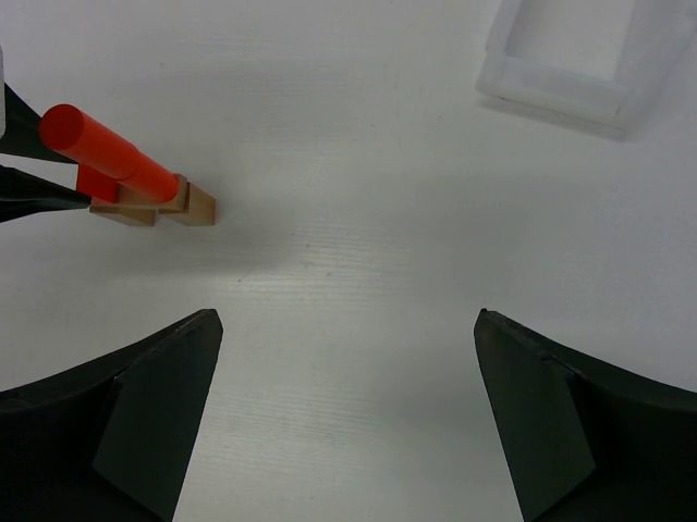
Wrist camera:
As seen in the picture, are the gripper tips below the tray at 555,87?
yes

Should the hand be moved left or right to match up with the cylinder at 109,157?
left

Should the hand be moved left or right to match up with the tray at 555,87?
right

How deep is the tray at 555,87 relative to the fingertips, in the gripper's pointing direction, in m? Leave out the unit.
0.224

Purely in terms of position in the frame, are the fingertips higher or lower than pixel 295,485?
higher

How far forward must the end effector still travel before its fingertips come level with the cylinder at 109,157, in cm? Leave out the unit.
11.3

